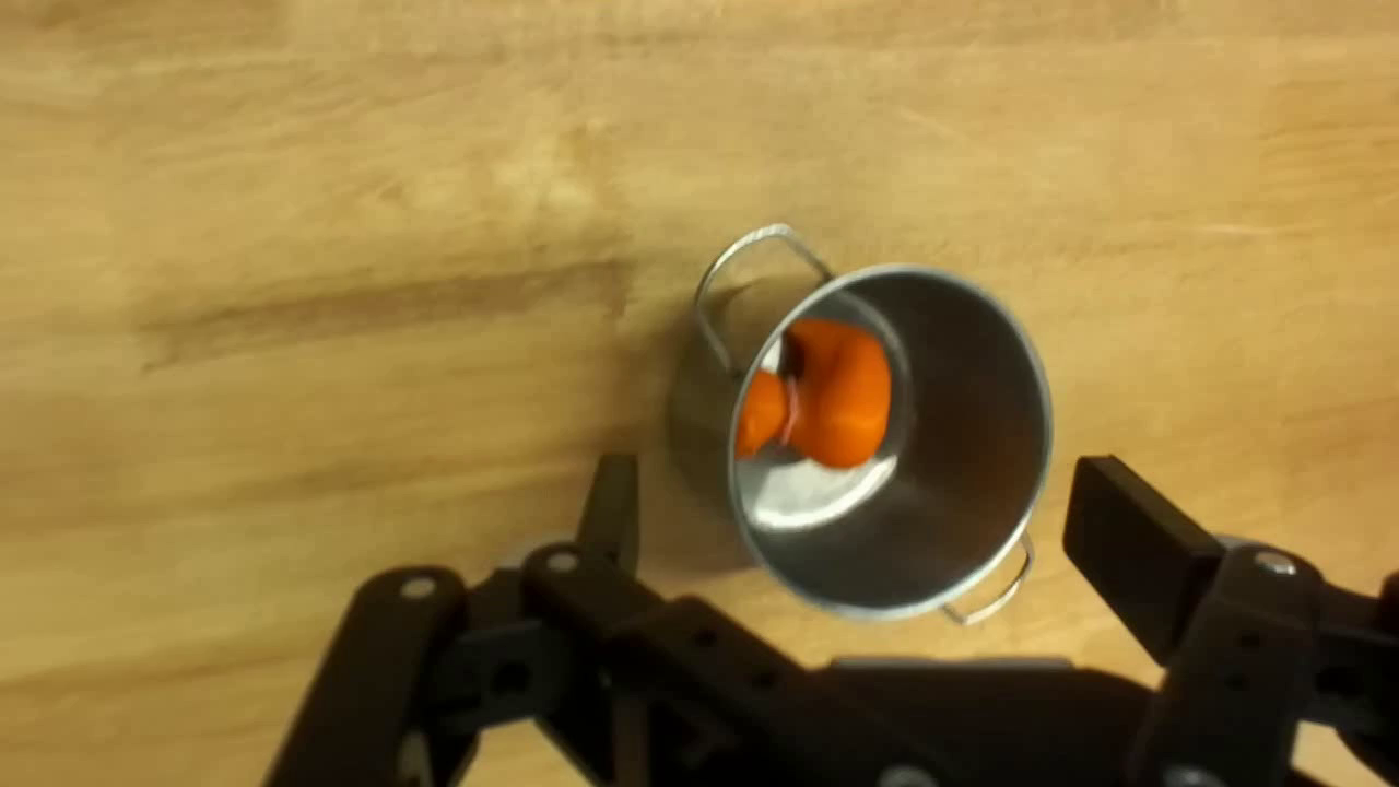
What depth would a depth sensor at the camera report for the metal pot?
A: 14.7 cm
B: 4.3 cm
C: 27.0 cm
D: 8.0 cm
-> C
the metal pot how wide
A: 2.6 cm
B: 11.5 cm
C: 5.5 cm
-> B
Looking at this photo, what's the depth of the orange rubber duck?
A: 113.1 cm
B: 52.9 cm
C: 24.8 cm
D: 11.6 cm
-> C
